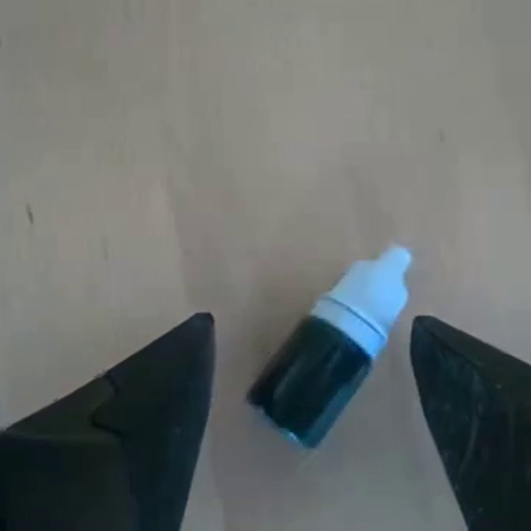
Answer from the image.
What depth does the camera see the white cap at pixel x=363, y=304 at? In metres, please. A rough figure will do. 0.10 m
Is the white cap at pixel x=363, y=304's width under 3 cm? yes
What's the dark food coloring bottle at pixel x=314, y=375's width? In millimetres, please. 16 mm
